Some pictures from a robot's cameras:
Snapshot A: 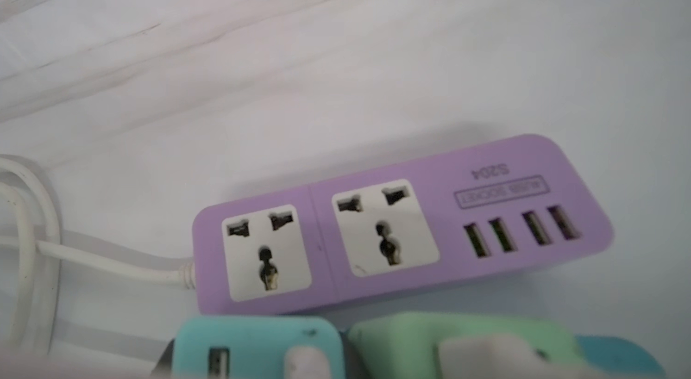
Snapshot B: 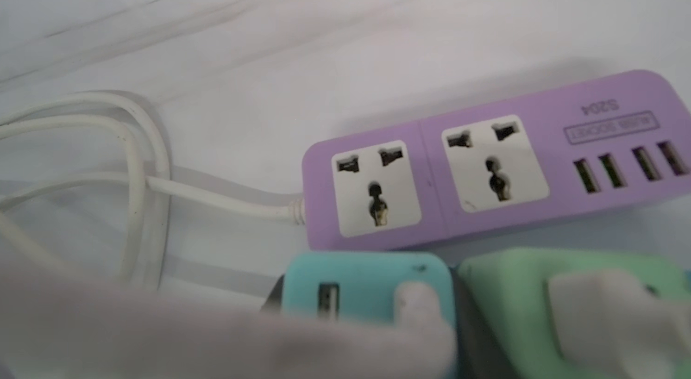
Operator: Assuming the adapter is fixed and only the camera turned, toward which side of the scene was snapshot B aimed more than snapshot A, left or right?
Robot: Left.
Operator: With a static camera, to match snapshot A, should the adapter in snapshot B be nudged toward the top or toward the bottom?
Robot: Toward the bottom.
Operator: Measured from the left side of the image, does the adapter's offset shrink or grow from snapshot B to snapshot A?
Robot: Shrink.
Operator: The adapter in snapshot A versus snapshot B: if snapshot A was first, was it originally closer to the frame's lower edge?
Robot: Yes.
